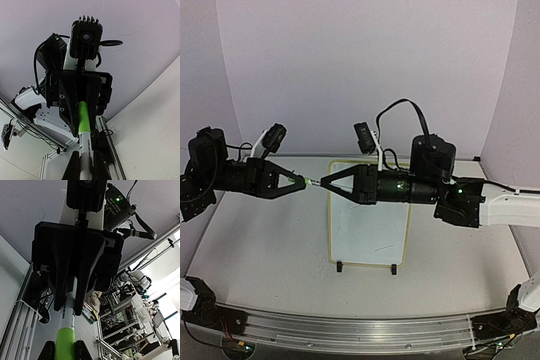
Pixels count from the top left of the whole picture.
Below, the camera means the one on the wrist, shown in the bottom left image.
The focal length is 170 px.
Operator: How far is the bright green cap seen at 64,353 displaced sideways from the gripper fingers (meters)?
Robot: Left by 0.001 m.
